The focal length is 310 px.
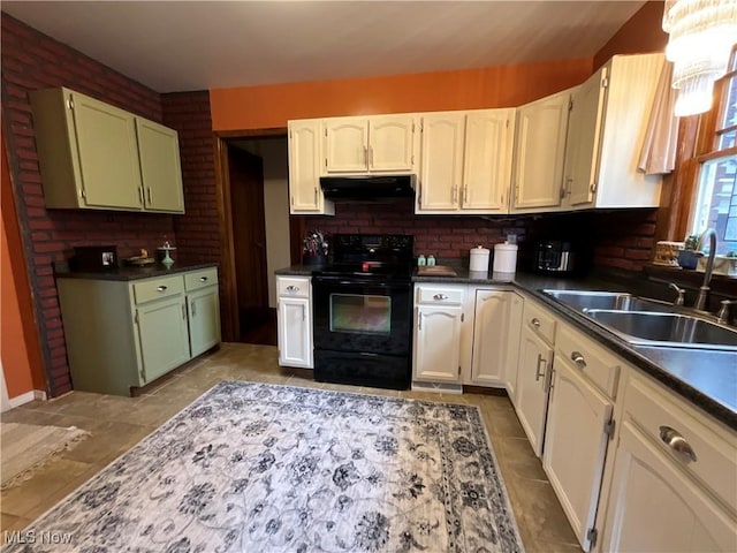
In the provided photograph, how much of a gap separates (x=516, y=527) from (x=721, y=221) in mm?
1668

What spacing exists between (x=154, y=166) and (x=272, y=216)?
1632 mm

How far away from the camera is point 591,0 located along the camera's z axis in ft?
5.86

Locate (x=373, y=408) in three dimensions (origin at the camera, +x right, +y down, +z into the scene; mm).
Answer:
(36, 919, 2146)

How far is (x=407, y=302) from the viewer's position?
226 cm

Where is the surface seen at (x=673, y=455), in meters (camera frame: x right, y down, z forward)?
(0.75, 0.44, 0.75)

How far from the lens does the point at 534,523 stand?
1.32 meters

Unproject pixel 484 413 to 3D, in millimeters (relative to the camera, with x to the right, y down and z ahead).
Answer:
(795, 937, 2115)

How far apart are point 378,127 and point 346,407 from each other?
2152 mm

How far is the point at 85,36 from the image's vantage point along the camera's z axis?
2.19 metres

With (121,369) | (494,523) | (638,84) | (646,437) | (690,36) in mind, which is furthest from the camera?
(121,369)

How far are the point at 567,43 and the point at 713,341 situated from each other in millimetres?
2203

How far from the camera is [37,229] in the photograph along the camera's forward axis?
2119mm

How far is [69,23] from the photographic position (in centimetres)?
205

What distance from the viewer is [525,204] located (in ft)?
7.48

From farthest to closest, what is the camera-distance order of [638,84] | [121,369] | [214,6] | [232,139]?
[232,139]
[121,369]
[214,6]
[638,84]

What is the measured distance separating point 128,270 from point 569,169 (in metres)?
3.25

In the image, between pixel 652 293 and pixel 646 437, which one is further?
pixel 652 293

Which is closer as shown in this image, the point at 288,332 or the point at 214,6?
the point at 214,6

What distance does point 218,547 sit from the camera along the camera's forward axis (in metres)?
1.20

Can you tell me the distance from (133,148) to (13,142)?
0.67 m

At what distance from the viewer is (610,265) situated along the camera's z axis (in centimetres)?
204

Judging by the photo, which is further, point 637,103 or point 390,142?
point 390,142
